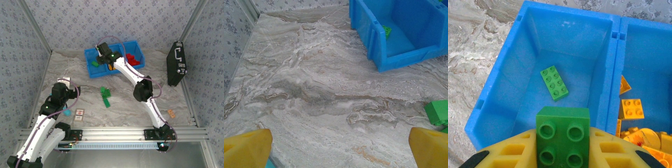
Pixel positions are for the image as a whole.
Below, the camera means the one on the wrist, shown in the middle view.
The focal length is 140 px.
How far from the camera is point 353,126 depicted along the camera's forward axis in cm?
28.5

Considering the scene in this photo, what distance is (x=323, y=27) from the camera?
0.454 meters

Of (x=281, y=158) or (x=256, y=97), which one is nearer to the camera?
(x=281, y=158)

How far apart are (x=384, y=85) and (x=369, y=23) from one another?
14.5 cm

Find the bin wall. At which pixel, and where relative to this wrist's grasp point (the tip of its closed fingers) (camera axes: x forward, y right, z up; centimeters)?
(380, 42), offset (17.9, 8.3, 11.9)

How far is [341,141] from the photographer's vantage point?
0.890 ft

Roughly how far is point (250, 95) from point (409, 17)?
45.7 centimetres

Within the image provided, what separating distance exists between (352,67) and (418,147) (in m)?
0.292

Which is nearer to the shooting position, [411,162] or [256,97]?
[411,162]

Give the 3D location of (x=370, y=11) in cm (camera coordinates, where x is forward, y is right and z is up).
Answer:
(29.6, 7.0, 15.7)

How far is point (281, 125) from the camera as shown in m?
0.296

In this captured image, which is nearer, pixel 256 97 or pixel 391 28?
pixel 256 97

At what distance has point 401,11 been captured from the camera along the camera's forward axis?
38.5 cm

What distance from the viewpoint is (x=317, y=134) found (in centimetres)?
28.1

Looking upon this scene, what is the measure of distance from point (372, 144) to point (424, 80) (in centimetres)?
20.1

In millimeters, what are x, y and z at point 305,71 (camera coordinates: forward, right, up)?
(365, -84, 34)

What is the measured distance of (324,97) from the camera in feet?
1.060

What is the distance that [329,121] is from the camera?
294mm
